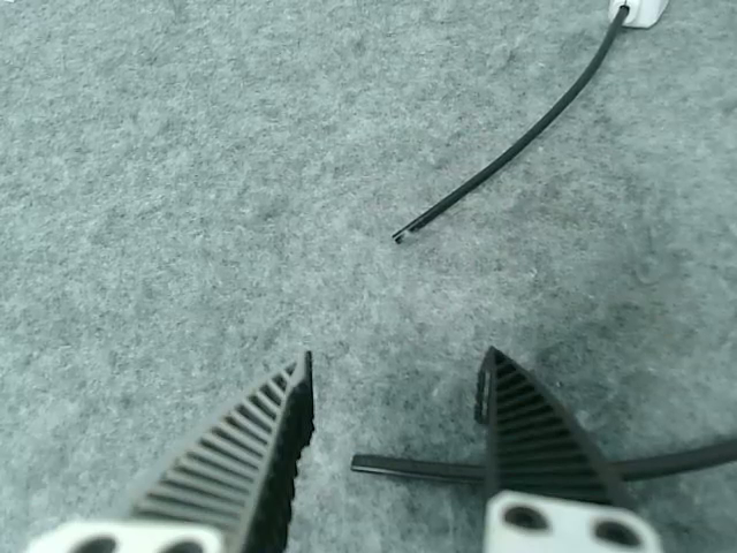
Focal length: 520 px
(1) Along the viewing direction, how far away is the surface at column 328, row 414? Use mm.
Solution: 171
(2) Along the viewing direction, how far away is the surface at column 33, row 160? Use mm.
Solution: 245
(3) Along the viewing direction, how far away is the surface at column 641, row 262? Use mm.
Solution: 173
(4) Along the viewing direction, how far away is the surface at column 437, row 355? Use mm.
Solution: 173
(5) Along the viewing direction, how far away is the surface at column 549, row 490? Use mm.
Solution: 86
